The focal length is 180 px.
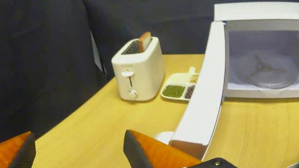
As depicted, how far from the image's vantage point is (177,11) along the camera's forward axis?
0.79m

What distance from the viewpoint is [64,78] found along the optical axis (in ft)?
2.72

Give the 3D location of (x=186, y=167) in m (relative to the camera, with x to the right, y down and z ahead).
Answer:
(0.026, 0.054, 0.091)

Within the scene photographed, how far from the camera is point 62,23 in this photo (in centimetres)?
76.8

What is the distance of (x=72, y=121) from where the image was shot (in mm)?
541

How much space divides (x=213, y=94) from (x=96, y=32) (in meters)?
0.97

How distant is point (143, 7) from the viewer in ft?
2.72

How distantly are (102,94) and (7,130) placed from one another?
47.6cm

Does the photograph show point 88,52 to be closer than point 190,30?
No

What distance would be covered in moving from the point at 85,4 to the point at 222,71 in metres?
0.96

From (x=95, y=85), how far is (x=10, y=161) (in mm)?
997

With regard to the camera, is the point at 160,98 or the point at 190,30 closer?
the point at 160,98

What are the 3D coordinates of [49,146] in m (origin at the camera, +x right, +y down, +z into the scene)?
(-0.270, 0.225, 0.438)

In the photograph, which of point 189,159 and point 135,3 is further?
point 135,3

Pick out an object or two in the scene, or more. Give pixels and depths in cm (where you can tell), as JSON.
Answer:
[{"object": "toaster", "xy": [138, 69], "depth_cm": 51.4}, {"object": "white microwave", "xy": [274, 50]}, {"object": "wooden table", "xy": [96, 145], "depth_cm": 43.7}]

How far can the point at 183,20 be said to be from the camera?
80.7 centimetres

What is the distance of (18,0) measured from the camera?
53.5 cm

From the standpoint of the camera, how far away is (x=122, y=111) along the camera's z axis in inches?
21.94
